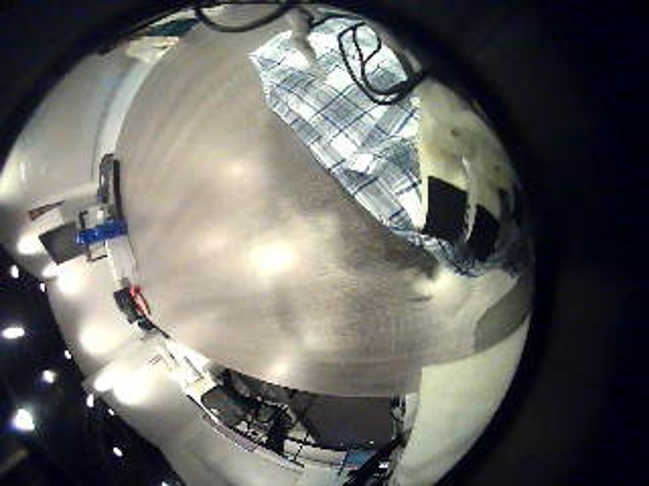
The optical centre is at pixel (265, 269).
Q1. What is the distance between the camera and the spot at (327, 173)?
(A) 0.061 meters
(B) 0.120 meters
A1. B

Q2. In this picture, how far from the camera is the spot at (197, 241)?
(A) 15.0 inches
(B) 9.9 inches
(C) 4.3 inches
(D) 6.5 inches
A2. B

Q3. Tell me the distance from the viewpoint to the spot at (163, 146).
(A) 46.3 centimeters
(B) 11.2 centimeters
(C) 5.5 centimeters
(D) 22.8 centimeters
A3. D

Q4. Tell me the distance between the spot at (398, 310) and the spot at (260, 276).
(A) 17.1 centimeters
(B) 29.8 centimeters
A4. A

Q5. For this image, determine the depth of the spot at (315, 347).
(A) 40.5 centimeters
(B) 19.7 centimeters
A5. B

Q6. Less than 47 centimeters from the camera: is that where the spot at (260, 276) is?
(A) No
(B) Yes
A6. B

